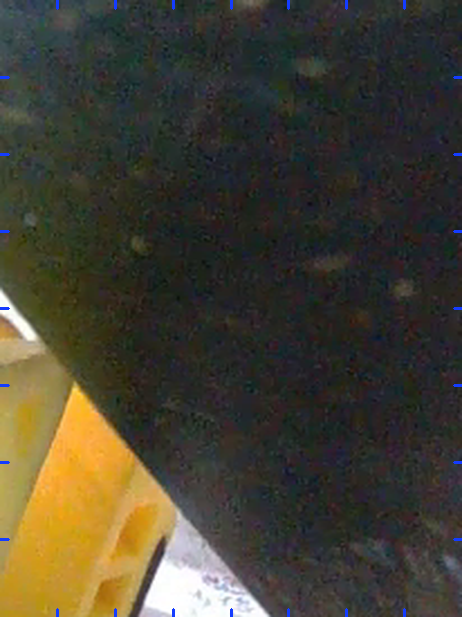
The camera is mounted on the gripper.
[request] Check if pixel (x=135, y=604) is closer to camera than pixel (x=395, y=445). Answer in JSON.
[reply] {"answer": false}
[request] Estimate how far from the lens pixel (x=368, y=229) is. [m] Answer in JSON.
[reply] {"answer_m": 0.049}
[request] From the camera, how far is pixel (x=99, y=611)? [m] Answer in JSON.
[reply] {"answer_m": 0.151}
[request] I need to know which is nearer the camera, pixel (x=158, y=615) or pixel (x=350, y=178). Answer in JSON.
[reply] {"answer": "pixel (x=350, y=178)"}
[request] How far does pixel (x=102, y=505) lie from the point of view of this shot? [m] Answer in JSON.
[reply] {"answer_m": 0.142}
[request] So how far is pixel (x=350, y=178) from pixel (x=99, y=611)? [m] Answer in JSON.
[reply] {"answer_m": 0.122}
